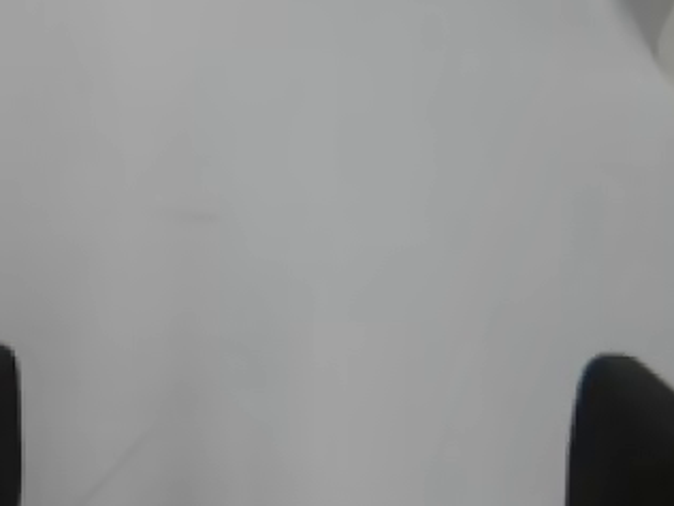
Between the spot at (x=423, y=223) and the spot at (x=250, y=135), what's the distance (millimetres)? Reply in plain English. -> A straight line from the spot at (x=423, y=223) to the spot at (x=250, y=135) would be 78 mm long.
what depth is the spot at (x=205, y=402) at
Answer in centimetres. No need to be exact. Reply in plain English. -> The distance from the camera to the spot at (x=205, y=402) is 36 cm.
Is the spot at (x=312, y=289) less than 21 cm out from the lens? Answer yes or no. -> no
